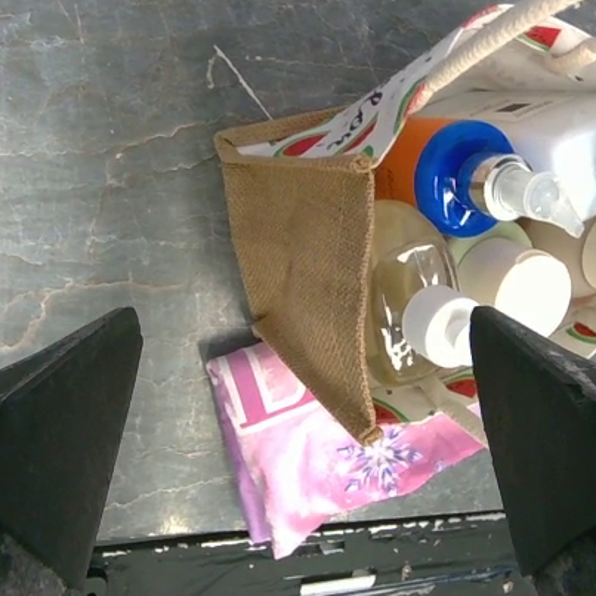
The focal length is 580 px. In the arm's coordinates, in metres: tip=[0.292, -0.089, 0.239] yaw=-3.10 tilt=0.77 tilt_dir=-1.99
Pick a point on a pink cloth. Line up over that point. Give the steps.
Pink cloth: pixel (303, 471)
Going straight down, the gripper lands at: (159, 202)
Gap right in the picture ≈ 0.076 m
Gap up in the picture ≈ -0.178 m
Picture right, in the arm's axes = (cos(yaw), sin(yaw)) = (cos(-3.10), sin(-3.10)) = (-0.999, -0.042)
Picture up, in the arm's axes = (-sin(yaw), cos(yaw)) = (0.042, -0.999)
Move = gap right × picture right + gap up × picture up = 0.076 × (-0.999, -0.042) + (-0.178) × (0.042, -0.999) = (-0.083, 0.175) m
Target = tip + move = (0.292, -0.089) + (-0.083, 0.175) = (0.209, 0.086) m
Distance to move = √((-0.083)² + 0.175²) = 0.194 m
Lined up already (within 0.02 m)? 0.194 ≥ 0.02, so no
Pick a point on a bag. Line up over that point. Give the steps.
Bag: pixel (296, 173)
Going straight down, the gripper lands at: (159, 202)
Gap right in the picture ≈ 0.050 m
Gap up in the picture ≈ 0.023 m
Picture right, in the arm's axes = (cos(yaw), sin(yaw)) = (cos(-3.10), sin(-3.10)) = (-0.999, -0.042)
Picture up, in the arm's axes = (-sin(yaw), cos(yaw)) = (0.042, -0.999)
Move = gap right × picture right + gap up × picture up = 0.050 × (-0.999, -0.042) + 0.023 × (0.042, -0.999) = (-0.049, -0.025) m
Target = tip + move = (0.292, -0.089) + (-0.049, -0.025) = (0.243, -0.114) m
Distance to move = √((-0.049)² + (-0.025)²) = 0.055 m
Lined up already (within 0.02 m)? 0.055 ≥ 0.02, so no
